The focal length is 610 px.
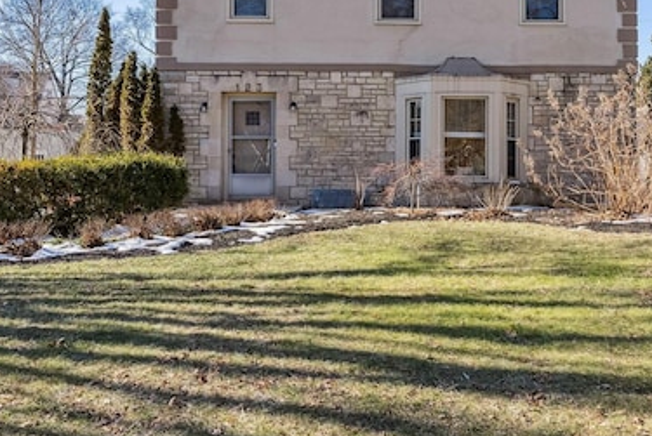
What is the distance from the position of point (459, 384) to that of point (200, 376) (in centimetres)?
129

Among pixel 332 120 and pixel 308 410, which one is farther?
pixel 332 120

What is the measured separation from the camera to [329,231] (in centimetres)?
754

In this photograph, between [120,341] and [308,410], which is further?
[120,341]

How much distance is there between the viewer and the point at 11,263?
6416mm

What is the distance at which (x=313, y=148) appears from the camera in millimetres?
12304

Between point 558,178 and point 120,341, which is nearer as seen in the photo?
point 120,341

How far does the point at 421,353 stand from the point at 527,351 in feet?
1.96

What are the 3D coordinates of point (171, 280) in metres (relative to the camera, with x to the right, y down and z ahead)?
(-1.25, 0.50, 5.23)

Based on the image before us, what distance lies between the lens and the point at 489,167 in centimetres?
1125

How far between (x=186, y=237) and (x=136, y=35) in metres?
26.9

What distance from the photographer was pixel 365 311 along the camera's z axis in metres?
4.16

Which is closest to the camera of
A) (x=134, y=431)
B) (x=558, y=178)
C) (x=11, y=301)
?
(x=134, y=431)

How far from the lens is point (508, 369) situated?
10.4 ft

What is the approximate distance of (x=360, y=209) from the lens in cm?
1072

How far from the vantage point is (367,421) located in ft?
8.85

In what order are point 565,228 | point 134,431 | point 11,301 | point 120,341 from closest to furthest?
point 134,431
point 120,341
point 11,301
point 565,228

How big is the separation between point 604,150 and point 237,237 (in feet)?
18.1

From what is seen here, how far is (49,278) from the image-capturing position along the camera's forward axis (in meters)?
5.41

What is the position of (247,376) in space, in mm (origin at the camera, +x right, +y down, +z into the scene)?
(-382, 786, 3210)

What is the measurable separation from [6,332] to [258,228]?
14.6 ft

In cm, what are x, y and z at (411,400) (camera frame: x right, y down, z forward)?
(40, 84, 287)

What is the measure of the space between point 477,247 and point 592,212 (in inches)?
162
